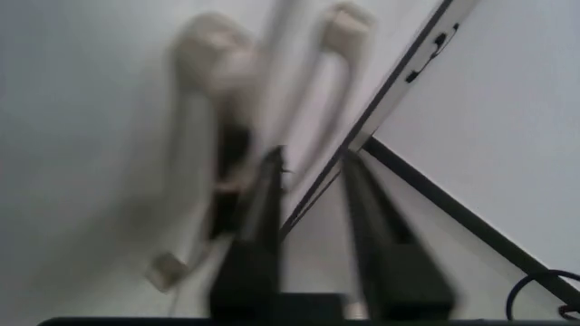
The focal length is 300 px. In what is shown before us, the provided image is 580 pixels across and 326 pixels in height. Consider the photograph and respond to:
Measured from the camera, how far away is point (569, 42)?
746 millimetres

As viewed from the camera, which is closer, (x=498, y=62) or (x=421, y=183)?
(x=498, y=62)

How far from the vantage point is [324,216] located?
3.001 feet

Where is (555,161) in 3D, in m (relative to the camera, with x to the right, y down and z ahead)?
(0.800, -0.014, 0.862)

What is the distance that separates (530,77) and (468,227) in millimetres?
539

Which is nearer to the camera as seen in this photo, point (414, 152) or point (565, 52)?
point (565, 52)

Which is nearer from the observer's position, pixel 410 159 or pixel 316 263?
pixel 316 263

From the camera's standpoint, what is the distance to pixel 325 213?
0.922 meters

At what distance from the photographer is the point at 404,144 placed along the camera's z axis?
1083 millimetres

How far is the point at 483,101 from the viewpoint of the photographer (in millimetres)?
897

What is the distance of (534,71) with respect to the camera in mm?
803

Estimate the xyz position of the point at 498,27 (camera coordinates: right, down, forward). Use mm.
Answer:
(587, -386, 805)

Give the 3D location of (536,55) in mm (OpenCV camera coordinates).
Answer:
(679, -302, 788)

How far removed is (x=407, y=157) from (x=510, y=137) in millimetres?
320

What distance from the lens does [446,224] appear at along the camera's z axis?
108.1 centimetres

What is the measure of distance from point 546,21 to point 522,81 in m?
0.152

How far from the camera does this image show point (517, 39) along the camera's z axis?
0.795m

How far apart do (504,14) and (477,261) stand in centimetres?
78.3

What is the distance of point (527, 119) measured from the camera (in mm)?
856

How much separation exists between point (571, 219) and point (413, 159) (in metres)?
0.496

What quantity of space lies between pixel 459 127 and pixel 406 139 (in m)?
0.175
